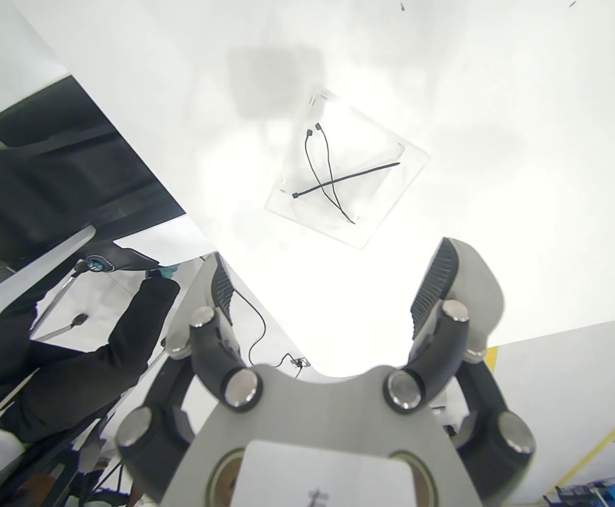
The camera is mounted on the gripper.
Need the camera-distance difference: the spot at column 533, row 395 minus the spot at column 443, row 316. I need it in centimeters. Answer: ~177.1 centimetres
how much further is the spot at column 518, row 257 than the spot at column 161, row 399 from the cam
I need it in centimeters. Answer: ~18.3 centimetres
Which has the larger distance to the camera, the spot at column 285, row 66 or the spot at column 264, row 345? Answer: the spot at column 264, row 345
